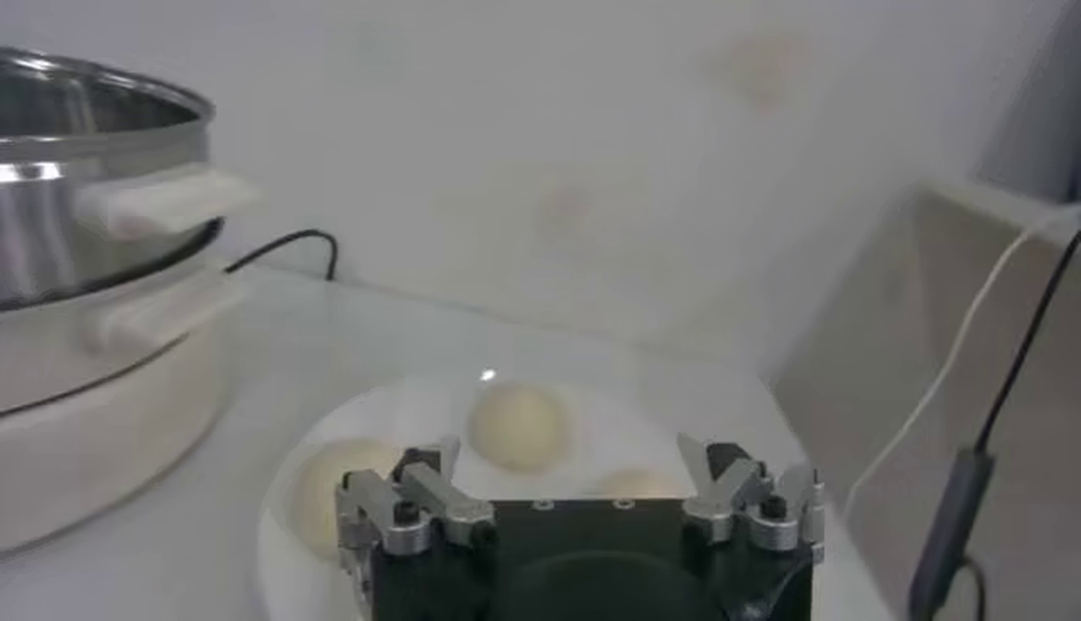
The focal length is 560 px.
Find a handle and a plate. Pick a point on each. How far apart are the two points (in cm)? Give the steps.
Handle: pixel (159, 203), depth ~ 26.7 cm
Plate: pixel (414, 410), depth ~ 45.3 cm
Gap in the image plane ~ 15.3 cm
Depth gap = 45.3 - 26.7 = 18.6 cm
Straight-line distance = sqrt(gap in the image plane**2 + depth gap**2) = sqrt(15.3**2 + 18.6**2) = 24.1 cm
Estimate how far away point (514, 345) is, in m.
0.609
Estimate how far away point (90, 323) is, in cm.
27.2
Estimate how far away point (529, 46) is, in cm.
54.3
